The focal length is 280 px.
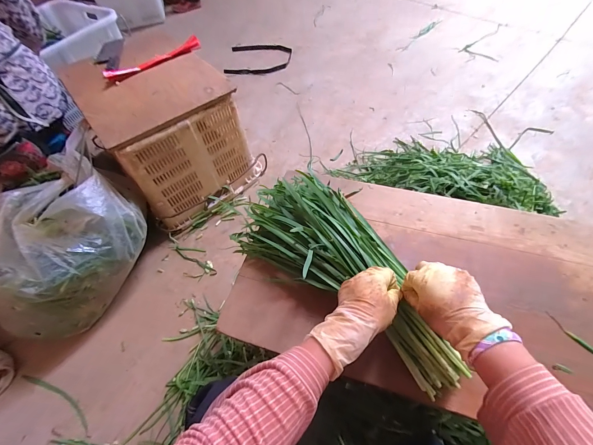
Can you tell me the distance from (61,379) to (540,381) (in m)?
1.087

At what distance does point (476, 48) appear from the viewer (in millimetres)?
1710

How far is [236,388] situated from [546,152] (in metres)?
1.515

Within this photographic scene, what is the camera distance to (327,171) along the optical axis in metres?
1.204

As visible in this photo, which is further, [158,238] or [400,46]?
[400,46]

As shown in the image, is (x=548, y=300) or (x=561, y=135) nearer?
(x=548, y=300)

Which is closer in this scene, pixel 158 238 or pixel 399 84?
pixel 158 238

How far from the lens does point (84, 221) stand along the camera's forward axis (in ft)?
2.547

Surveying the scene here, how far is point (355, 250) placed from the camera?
1.534 feet

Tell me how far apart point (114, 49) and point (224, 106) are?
2.087 ft

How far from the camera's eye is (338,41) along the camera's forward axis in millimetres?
1896

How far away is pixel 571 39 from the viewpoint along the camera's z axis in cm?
168.1

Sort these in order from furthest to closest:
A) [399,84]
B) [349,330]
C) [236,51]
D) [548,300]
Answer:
[236,51]
[399,84]
[548,300]
[349,330]

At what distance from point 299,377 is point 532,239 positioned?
22.46 inches

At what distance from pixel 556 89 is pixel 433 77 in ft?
1.937

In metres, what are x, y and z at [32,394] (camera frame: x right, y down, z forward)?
(-0.722, 0.472, 0.756)

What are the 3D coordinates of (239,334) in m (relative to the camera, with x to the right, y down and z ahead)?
(-0.103, 0.202, 0.501)

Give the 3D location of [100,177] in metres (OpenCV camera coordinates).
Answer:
(-0.589, -0.137, 0.830)

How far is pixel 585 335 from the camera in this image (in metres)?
0.457

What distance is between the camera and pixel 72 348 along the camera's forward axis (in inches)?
32.85

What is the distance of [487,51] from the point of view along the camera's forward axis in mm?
1665

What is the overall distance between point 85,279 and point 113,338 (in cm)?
23.1

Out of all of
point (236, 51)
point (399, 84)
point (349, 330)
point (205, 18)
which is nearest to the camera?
point (349, 330)
